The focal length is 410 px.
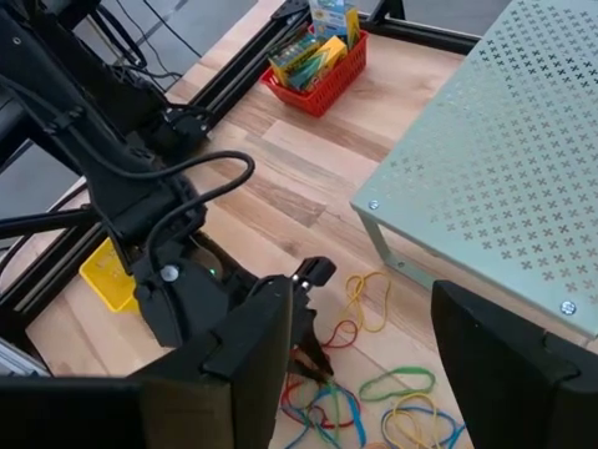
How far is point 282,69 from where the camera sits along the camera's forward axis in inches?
23.09

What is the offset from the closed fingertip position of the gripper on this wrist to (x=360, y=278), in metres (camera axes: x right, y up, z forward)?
(0.057, -0.045, 0.371)

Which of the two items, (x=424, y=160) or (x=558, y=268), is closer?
(x=558, y=268)

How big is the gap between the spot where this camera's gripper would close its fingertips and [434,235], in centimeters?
23.8

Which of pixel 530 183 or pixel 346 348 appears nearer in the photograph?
pixel 530 183

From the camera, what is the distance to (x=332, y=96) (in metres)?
0.632

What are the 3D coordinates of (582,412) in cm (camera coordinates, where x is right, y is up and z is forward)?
(3.7, -2.5, 5.0)

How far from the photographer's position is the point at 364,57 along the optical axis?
64.2cm

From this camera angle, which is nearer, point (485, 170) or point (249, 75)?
point (485, 170)

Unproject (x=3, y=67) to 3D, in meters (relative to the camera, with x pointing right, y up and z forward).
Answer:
(-0.220, 0.117, 0.315)

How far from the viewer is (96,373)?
0.562m

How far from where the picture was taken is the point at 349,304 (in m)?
0.468

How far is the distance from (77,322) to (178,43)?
2.489 metres

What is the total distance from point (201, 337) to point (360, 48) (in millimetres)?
628

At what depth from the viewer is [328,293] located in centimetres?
48.5

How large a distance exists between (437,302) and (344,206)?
44.4 cm

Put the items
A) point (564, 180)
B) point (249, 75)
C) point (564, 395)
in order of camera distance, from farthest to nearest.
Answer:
point (249, 75), point (564, 180), point (564, 395)

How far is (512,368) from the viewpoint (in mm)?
66

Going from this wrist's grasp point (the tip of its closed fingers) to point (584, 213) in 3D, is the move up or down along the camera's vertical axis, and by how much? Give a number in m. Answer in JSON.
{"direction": "up", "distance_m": 0.027}

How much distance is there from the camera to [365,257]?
49.1cm

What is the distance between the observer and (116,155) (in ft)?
1.131

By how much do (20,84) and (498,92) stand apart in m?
0.406

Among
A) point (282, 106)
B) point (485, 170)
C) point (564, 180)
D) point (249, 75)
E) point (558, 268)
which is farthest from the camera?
point (249, 75)

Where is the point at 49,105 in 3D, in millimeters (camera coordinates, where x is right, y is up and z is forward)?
(-195, 93, 327)

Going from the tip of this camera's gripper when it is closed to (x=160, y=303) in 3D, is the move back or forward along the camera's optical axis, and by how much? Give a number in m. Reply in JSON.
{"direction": "forward", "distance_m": 0.190}

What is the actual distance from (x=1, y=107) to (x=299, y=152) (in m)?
0.684

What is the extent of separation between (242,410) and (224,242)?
0.523 metres
